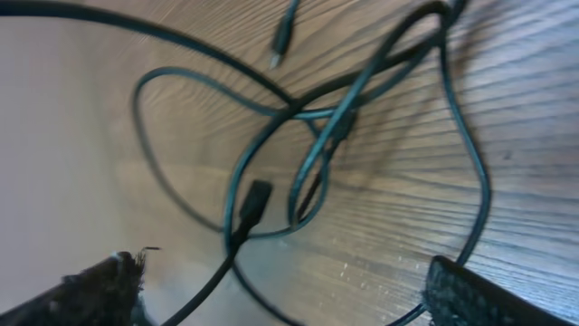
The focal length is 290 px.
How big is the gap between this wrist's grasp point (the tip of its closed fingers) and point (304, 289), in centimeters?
22.5

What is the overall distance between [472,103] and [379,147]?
6.4 centimetres

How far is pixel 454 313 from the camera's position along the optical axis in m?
0.080

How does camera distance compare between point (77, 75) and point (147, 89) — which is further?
point (77, 75)

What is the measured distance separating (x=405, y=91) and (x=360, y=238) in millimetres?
119

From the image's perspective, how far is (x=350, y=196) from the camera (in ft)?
0.772

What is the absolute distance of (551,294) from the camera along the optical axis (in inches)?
6.09

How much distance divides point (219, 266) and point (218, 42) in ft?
0.991

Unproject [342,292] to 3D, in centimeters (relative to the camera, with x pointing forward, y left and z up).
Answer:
(26.1, -4.9, -11.7)

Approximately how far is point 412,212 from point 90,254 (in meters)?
0.796

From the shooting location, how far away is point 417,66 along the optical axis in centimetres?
18.1

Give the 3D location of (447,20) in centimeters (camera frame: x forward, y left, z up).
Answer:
(16.4, -9.1, 8.0)

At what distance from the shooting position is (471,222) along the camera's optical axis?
17.5 centimetres

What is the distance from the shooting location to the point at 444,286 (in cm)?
8.3

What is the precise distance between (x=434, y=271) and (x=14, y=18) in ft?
2.944

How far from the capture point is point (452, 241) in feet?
0.608

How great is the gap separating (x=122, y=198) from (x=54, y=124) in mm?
227

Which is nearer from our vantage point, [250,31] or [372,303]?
[372,303]

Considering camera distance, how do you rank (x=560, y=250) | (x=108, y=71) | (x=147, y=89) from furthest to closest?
1. (x=108, y=71)
2. (x=147, y=89)
3. (x=560, y=250)

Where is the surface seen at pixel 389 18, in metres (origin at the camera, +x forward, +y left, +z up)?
(0.187, -0.066, 0.092)

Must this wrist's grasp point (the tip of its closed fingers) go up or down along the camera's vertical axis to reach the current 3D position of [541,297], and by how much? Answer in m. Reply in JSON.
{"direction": "down", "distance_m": 0.039}

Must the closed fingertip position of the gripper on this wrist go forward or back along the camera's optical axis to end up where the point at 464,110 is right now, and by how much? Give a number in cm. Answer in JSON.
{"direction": "forward", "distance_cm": 7.2}

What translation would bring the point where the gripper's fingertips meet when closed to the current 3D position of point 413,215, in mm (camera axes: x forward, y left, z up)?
(106, -87, -2)

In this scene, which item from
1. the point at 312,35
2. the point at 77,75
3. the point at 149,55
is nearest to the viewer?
the point at 312,35

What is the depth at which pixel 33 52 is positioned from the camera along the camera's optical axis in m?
0.650

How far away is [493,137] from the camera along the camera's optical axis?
0.523 ft
